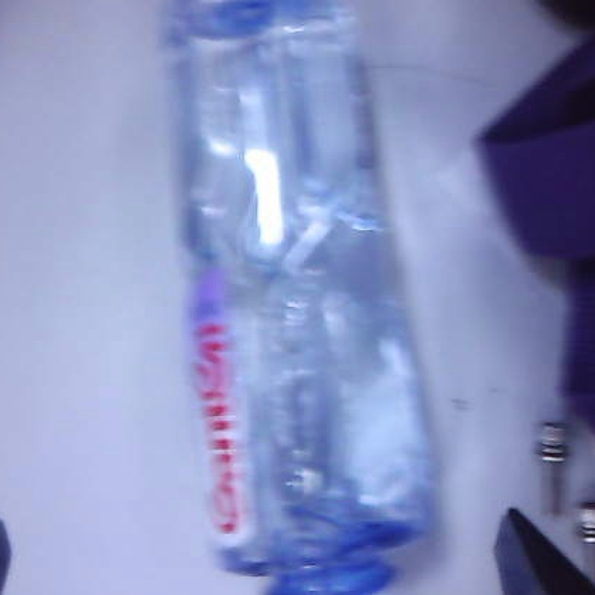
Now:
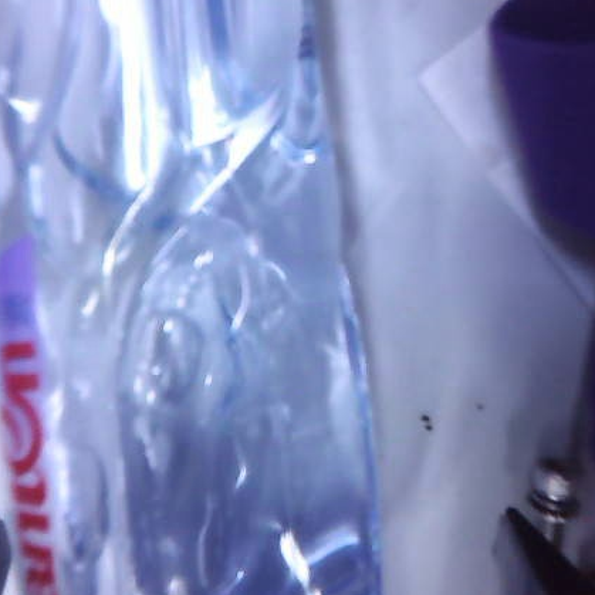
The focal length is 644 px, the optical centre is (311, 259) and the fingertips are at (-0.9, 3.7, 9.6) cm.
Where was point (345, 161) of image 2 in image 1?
[396, 233]
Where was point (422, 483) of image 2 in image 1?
[460, 446]
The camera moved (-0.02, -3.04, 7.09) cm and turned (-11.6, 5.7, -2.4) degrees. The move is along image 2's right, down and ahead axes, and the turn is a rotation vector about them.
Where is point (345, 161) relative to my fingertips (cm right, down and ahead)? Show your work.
Same point in image 1: (396, 233)
Lens distortion: small
Corrected for the turn = (396, 233) rotated by (11.6, -5.7, 2.4) degrees = (337, 103)
Disparity in y = 103 - 161 = -58 px
Pixels from centre = 103 - 259 = -156 px
Depth = (focal length · move down - pixels from centre · move ahead) / disparity = (644 · (-3.04) - (-156) · 7.09) / (-58) = (-1957.76 - (-1106.04)) / (-58) = -851.72 / (-58) = 14.7 cm
Right of the camera = (x - centre x) · depth / focal length = (345 - 311) · 14.7 / 644 = 0.8 cm
Down from the camera = (y - centre y) · depth / focal length = (161 - 259) · 14.7 / 644 = -2.2 cm
From the fingertips = (right, down, depth) - fingertips = (0.8, -2.2, 14.7) - (-0.9, 3.7, 9.6) = (1.7, -5.9, 5.1) cm
Would the fingertips close on that exact spot? no
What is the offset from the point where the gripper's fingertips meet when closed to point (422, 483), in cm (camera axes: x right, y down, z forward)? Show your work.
Same point in image 1: (460, 446)
Lens distortion: small
Corrected for the turn = (460, 446) rotated by (11.6, -5.7, 2.4) degrees = (385, 313)
Disparity in y = 313 - 483 = -170 px
Pixels from centre = 313 - 259 = 54 px
Depth = (focal length · move down - pixels from centre · move ahead) / disparity = (644 · (-3.04) - 54 · 7.09) / (-170) = (-1957.76 - 382.86) / (-170) = -2340.62 / (-170) = 13.8 cm
Right of the camera = (x - centre x) · depth / focal length = (422 - 311) · 13.8 / 644 = 2.4 cm
Down from the camera = (y - centre y) · depth / focal length = (483 - 259) · 13.8 / 644 = 4.8 cm
From the fingertips = (right, down, depth) - fingertips = (2.4, 4.8, 13.8) - (-0.9, 3.7, 9.6) = (3.3, 1.1, 4.2) cm
Would the fingertips close on that exact spot? no
